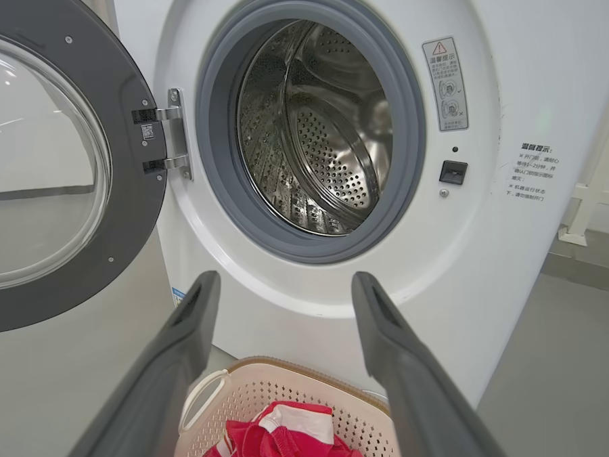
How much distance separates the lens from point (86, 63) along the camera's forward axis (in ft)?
1.435

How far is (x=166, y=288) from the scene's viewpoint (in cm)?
98.1

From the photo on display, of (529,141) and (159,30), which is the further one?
(159,30)

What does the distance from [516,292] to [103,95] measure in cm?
57.9

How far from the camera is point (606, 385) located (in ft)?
2.398

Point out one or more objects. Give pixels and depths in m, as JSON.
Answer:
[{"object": "basket", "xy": [248, 396], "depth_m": 0.560}, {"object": "washing machine", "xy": [519, 254], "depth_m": 0.349}, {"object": "white metal railing", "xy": [599, 172], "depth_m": 1.087}, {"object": "red clothes", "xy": [281, 444], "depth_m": 0.447}]

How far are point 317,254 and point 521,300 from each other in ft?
0.846

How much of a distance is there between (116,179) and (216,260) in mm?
221

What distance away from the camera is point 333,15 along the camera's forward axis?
37.8cm

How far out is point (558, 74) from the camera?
0.954 ft

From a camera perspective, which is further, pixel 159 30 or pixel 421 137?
pixel 159 30

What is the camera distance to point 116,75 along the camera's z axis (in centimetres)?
46.7

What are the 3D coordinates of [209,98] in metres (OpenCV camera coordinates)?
(-0.148, -0.199, 0.514)

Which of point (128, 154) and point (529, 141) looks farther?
point (128, 154)

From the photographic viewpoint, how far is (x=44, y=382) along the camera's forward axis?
0.648 metres

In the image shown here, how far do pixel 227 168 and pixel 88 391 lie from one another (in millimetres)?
558

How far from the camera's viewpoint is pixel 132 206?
0.529 m

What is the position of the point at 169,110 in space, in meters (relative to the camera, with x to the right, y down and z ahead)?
(-0.221, -0.193, 0.535)
